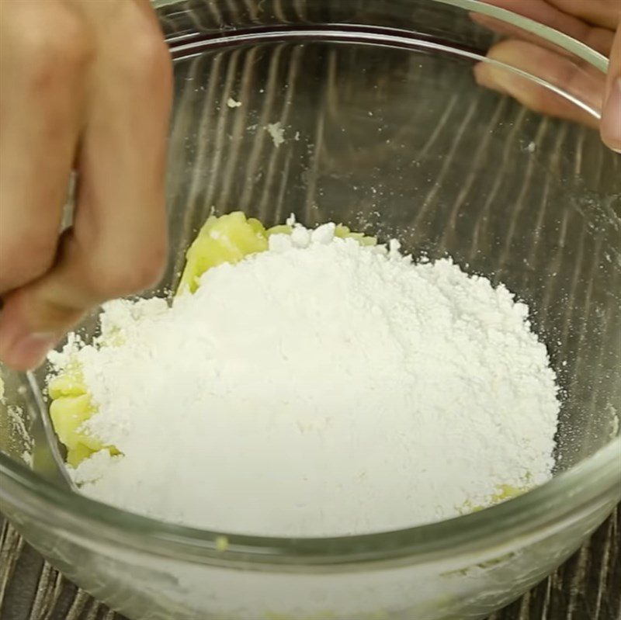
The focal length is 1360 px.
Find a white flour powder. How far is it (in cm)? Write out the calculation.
Location: (320, 395)
Edge pixels: (98, 406), (553, 379)
Size in pixels = sqrt((553 - 98)**2 + (406 - 379)**2) = 456 px
Physical size ~ 14.5 cm
Depth = focal length * physical size / size in pixels = 1360 * 14.5 / 456 = 43.2 cm
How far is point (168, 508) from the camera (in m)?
0.40
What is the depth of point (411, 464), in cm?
41.1
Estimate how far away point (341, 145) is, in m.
0.49
